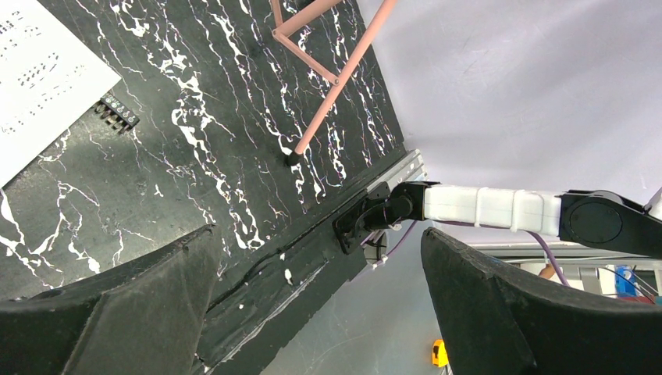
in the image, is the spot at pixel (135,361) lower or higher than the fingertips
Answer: lower
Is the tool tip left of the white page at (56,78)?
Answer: no
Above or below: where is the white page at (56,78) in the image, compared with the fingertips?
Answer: above
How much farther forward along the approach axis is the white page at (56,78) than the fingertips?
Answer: 19.9 cm
